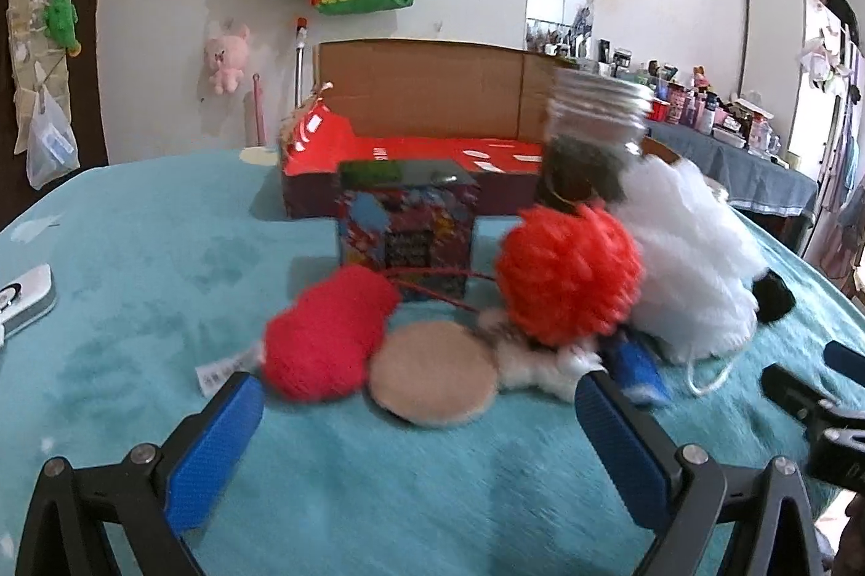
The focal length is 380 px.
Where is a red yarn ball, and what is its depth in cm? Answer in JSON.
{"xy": [569, 276], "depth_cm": 13.0}
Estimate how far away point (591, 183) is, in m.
0.179
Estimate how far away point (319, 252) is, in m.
0.239
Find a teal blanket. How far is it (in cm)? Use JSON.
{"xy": [354, 523], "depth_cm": 9.9}
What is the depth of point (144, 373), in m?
0.138
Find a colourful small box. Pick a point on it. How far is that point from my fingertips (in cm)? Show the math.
Where the fingertips would meet: at (417, 364), depth ≈ 13.1 cm
Colourful small box: at (402, 212), depth ≈ 17.2 cm
Ahead = object depth - fingertip depth = 17.2 - 13.1 = 4.1 cm
Right of the fingertips ≈ -0.7 cm
Down from the fingertips ≈ -5.9 cm
Total distance = sqrt(ahead^2 + right^2 + down^2) = sqrt(4.1^2 + (-0.7)^2 + (-5.9)^2) = 7.2 cm
